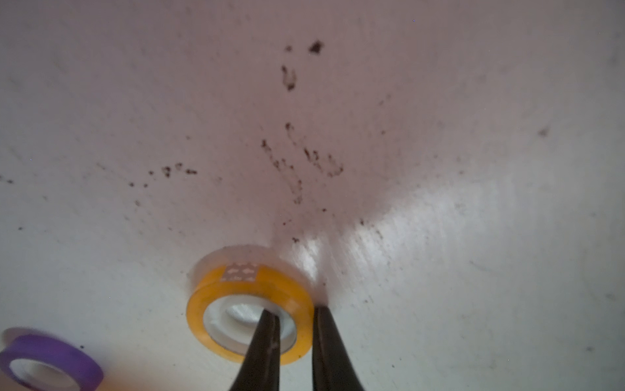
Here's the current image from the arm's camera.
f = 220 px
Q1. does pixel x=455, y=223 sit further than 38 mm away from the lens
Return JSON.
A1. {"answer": true}

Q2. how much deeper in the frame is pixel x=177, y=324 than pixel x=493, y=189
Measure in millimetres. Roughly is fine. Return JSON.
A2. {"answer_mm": 38}

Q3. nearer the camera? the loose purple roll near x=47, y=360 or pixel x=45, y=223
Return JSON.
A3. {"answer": "pixel x=45, y=223"}

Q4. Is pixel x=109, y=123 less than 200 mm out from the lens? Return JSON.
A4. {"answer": true}

